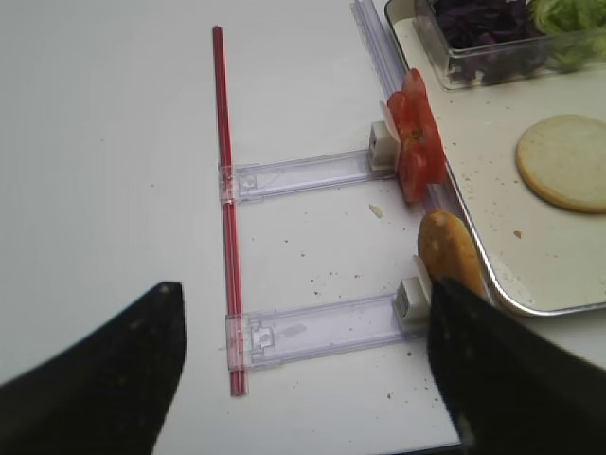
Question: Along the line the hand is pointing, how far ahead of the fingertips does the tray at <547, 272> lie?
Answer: Around 19.7 cm

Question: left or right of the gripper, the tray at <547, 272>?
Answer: Right

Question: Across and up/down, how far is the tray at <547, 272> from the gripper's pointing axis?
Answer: Right by 17.9 cm, then down by 10.0 cm

